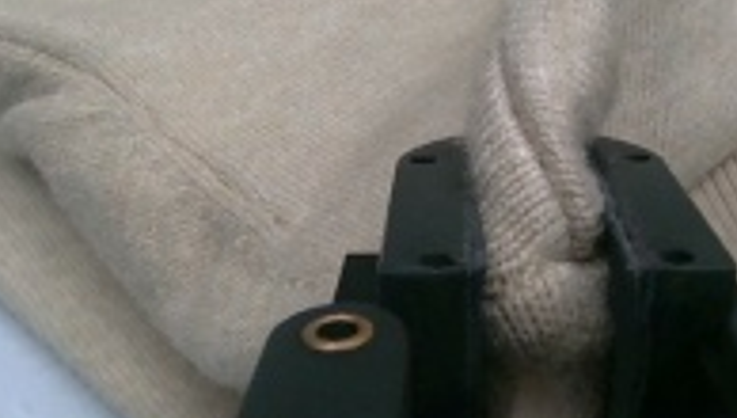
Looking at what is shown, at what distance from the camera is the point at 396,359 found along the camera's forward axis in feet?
0.245

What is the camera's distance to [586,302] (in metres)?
0.093

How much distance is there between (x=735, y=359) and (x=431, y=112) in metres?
0.104

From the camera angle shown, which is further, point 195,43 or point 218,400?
point 195,43

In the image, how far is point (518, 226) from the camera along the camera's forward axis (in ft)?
0.329

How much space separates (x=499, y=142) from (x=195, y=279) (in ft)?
0.195

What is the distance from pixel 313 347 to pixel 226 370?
0.190 feet

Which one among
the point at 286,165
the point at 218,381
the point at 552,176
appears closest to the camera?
the point at 552,176

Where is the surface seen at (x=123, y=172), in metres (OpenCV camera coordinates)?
(-0.043, -0.006, 0.156)

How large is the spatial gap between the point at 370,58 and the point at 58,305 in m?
0.080

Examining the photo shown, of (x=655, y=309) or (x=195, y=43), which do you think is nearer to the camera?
(x=655, y=309)

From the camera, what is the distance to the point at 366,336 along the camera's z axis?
7.9 centimetres

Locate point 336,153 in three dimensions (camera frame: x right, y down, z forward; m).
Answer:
(-0.006, -0.011, 0.164)

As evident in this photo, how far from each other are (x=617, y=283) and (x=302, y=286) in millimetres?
61

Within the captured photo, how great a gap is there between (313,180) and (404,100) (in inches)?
1.15

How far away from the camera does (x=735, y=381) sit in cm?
7.3

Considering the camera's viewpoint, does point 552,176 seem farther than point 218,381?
No

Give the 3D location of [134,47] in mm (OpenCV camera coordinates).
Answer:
(-47, -33, 181)

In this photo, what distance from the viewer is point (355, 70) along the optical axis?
0.590ft

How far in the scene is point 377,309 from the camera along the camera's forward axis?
83mm

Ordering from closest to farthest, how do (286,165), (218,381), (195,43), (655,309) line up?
1. (655,309)
2. (218,381)
3. (286,165)
4. (195,43)

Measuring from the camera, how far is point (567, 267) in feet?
0.316

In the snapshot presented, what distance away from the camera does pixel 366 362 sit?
7.4 cm
